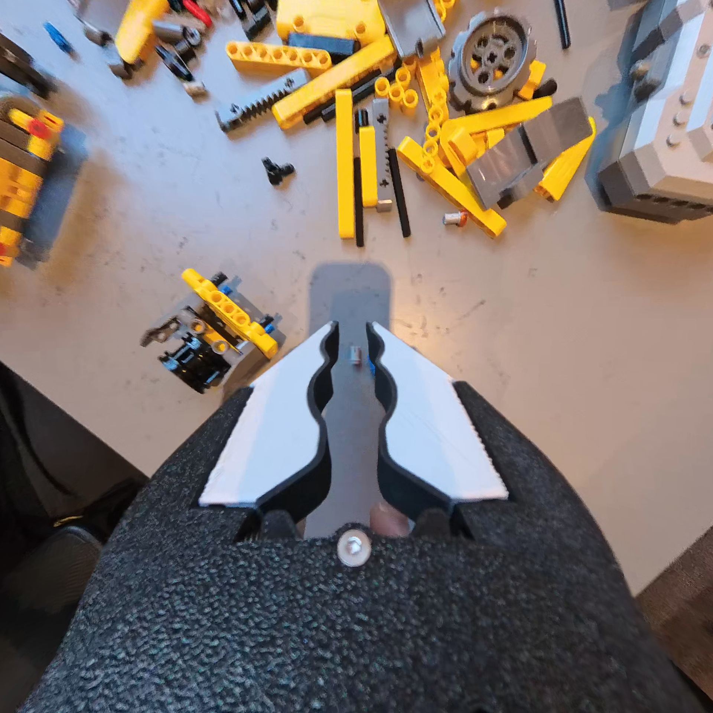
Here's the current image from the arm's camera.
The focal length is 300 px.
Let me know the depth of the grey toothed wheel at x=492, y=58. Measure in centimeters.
About 14.8 cm from the camera.
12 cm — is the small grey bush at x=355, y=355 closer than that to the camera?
no
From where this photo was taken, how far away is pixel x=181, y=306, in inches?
I'd estimate 6.1 in.
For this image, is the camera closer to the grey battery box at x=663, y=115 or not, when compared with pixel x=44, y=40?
yes
